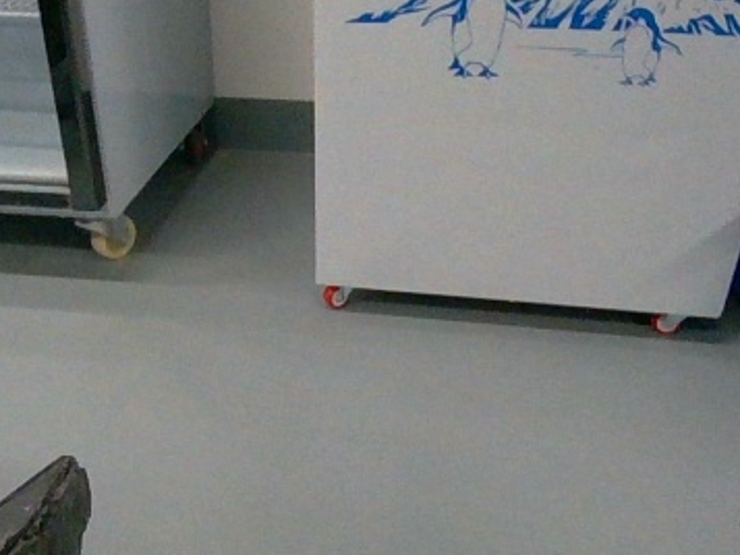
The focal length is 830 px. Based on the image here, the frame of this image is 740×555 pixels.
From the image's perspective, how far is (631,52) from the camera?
33.23 inches

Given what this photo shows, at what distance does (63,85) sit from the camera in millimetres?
936

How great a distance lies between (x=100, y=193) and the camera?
991mm

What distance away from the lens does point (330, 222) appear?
97.4 cm

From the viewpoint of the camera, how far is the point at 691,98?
85.9 cm

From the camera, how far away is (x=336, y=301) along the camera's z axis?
103.4 centimetres

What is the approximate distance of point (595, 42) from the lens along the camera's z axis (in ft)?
2.77

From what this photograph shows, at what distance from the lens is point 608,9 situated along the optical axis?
0.83m

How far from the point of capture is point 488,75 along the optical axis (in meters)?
0.87
